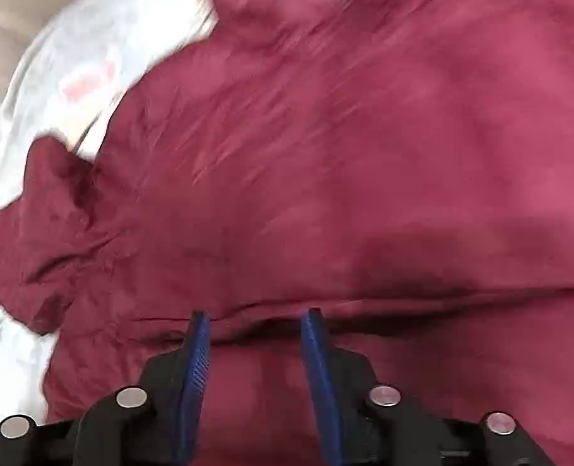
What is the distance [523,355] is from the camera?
0.387 ft

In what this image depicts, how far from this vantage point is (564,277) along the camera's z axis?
120 millimetres

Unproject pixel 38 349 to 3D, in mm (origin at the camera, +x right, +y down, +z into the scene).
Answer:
(-254, 123, 333)

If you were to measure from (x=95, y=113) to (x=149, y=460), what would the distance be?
490mm

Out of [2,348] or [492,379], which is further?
[2,348]

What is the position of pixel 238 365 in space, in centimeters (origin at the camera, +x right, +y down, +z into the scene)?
(-2.2, 6.3, 17.5)

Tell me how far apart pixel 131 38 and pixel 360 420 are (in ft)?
1.805

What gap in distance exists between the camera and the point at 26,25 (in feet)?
1.529

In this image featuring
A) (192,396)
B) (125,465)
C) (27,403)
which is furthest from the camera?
(27,403)

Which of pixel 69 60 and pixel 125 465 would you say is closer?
pixel 125 465

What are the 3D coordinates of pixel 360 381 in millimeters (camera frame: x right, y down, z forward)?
(18, 35, 86)

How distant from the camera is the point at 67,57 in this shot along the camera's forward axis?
48.3 cm

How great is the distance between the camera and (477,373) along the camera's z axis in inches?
4.90

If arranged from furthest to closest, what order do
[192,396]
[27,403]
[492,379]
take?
[27,403] → [492,379] → [192,396]

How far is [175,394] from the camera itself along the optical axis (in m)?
0.081

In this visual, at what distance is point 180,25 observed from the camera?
0.441 metres

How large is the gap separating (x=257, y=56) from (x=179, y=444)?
27.4 centimetres

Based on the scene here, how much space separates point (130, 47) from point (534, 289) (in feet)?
1.752

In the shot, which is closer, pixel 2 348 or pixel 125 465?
pixel 125 465

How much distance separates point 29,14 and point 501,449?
712 millimetres

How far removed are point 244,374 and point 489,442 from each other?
0.417 ft

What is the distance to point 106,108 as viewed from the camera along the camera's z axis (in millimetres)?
441

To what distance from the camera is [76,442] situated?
60 millimetres
